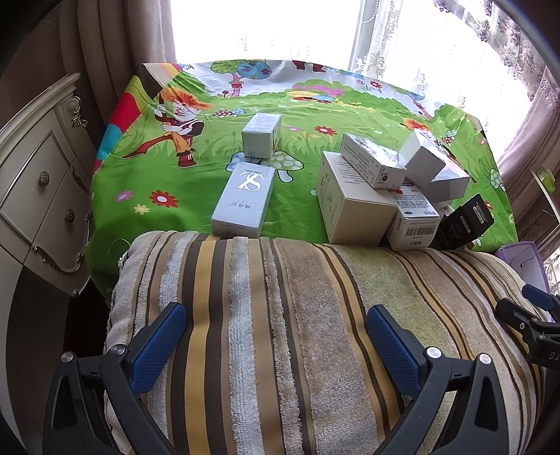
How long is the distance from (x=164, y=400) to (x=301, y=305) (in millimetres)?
83

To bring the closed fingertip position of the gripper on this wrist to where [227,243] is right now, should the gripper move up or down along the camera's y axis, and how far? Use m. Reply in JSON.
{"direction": "up", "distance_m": 0.034}

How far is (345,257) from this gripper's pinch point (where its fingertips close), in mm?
60

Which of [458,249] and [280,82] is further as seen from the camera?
[280,82]

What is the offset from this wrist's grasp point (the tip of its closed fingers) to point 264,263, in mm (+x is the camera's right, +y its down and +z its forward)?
(-7, -22, 1)

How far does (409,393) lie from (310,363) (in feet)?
0.151

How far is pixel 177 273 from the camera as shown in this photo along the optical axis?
120 mm

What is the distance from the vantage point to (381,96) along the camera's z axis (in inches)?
19.81

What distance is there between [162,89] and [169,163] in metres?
0.214

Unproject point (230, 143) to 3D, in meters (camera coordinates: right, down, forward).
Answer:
(-0.071, -0.152, 0.303)

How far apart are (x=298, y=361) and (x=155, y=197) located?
0.223 metres

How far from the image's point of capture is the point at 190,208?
22.5cm

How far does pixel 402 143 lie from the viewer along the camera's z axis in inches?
14.11

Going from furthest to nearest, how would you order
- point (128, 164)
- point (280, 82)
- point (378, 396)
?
point (280, 82)
point (128, 164)
point (378, 396)

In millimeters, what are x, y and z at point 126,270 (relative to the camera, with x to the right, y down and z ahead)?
(-108, 20, 128)

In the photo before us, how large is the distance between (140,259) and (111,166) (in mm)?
192

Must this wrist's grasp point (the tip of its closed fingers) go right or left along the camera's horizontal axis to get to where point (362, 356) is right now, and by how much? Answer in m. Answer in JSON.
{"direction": "right", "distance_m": 0.041}

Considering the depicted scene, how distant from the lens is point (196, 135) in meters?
0.318

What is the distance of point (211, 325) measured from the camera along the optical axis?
100mm

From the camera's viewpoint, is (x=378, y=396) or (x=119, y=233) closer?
(x=378, y=396)

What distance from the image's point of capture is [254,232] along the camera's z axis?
0.582ft

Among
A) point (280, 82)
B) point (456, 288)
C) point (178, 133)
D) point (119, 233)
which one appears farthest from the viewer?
point (280, 82)

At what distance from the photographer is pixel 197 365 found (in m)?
0.082

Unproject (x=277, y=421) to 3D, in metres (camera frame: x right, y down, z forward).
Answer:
(0.001, 0.070, 0.063)

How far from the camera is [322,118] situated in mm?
376

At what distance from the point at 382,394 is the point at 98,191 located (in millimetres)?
319

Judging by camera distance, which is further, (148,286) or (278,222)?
(278,222)
